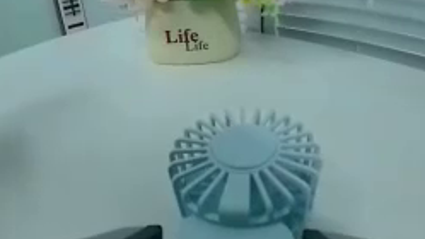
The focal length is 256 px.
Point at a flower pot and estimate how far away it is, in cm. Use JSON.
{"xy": [193, 17], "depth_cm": 27.7}
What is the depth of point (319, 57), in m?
0.320
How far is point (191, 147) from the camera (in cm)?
10.7
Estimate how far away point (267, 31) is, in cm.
42.7
